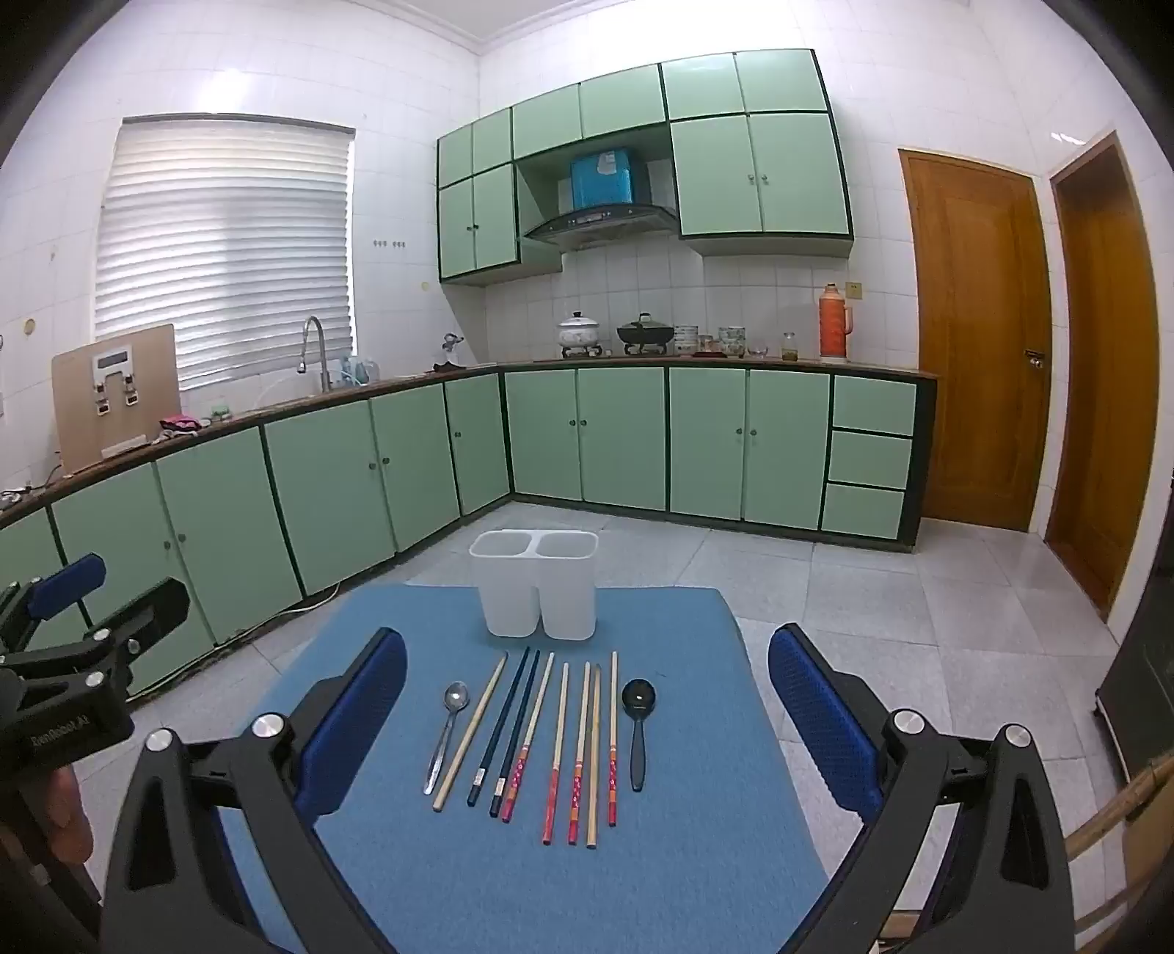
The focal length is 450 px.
width of the white two-compartment utensil holder at pixel (527,574) in scene	0.145 m
the red-patterned chopstick at pixel (519,766) distance to camera	0.357 m
distance between the white two-compartment utensil holder at pixel (527,574) and the black spoon at pixel (637,693)	0.187 m
more distant of the white two-compartment utensil holder at pixel (527,574) / the black spoon at pixel (637,693)	the white two-compartment utensil holder
